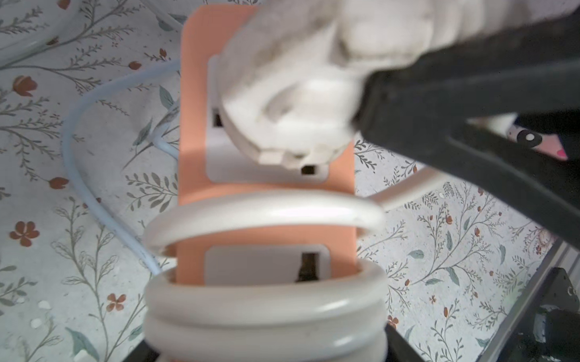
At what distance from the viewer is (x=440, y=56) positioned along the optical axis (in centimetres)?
4.8

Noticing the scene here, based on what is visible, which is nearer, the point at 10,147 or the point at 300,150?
the point at 300,150

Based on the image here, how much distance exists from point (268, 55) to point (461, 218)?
388 millimetres

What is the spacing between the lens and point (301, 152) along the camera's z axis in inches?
2.42

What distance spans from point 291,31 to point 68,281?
0.766 ft

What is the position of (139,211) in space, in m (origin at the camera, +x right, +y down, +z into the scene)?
(-0.122, 0.024, 0.210)

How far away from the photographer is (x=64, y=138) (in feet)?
0.648

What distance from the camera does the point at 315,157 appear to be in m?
0.063

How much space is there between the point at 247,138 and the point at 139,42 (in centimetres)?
23.0

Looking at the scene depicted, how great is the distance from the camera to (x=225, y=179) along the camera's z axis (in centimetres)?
6.7

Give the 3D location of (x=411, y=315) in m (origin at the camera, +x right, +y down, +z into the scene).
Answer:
(0.135, 0.142, 0.302)

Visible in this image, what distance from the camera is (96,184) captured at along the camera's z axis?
0.201m

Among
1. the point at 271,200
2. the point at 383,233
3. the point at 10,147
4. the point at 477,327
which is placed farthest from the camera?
the point at 477,327

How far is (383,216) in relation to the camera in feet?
0.234

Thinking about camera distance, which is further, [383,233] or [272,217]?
[383,233]

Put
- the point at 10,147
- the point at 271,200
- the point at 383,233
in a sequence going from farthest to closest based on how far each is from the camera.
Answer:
1. the point at 383,233
2. the point at 10,147
3. the point at 271,200

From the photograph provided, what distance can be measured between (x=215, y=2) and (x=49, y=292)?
0.268 meters

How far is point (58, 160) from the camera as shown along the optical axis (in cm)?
19.4

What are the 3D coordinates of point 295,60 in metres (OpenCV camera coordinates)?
(0.001, -0.020, 0.048)

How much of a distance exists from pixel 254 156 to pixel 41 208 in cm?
21.3

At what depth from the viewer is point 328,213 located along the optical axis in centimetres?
6.3

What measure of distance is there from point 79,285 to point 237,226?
202mm

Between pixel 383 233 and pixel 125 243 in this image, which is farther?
pixel 383 233
